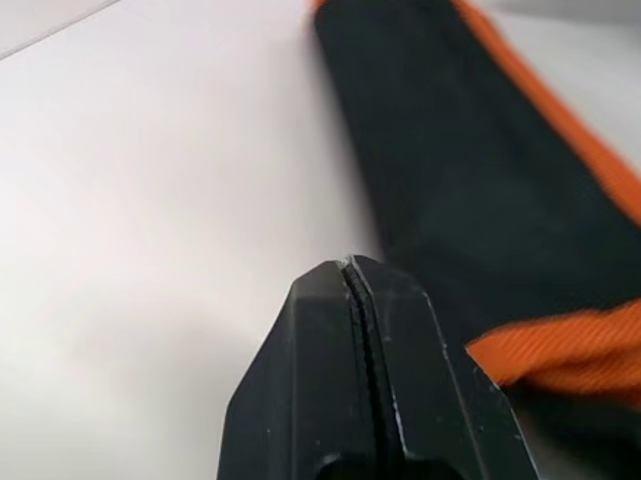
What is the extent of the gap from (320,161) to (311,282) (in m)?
0.12

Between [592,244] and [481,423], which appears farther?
[592,244]

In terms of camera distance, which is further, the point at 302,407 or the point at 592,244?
the point at 592,244

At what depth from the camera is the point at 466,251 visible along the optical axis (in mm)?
145

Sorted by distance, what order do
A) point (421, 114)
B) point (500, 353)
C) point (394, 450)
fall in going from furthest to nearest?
1. point (421, 114)
2. point (500, 353)
3. point (394, 450)

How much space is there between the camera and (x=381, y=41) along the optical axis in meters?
0.20

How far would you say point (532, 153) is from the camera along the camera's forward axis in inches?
6.76

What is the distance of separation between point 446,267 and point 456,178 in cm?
3.2

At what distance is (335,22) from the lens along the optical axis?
0.21 meters

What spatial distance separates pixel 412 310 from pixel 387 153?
100 mm

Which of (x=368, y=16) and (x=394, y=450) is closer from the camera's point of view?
(x=394, y=450)

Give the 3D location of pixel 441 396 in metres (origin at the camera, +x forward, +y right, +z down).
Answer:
(0.064, 0.013, 0.017)

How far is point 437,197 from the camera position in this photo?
15.7 cm

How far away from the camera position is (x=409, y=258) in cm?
14.5

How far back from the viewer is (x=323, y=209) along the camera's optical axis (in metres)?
0.18

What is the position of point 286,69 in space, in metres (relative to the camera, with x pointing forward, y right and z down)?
(0.229, -0.014, -0.069)

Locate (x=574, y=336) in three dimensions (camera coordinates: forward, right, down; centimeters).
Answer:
(12.5, 5.4, 2.1)

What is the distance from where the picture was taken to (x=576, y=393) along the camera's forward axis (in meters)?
0.12

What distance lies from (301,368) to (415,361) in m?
0.01

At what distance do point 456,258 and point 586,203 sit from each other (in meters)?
0.04

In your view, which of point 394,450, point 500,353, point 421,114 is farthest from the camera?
point 421,114

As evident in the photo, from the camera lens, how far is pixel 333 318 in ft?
0.23

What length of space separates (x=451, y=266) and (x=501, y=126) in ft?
0.20
